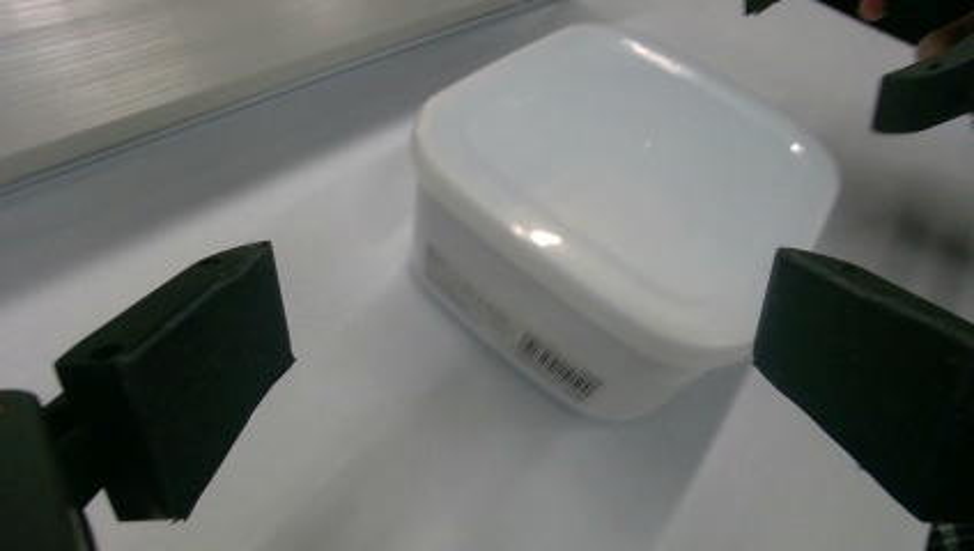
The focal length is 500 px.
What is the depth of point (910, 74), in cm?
15.0
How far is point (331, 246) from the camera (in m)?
0.188
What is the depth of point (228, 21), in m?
0.227
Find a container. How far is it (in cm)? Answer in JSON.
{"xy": [621, 216], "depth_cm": 13.7}
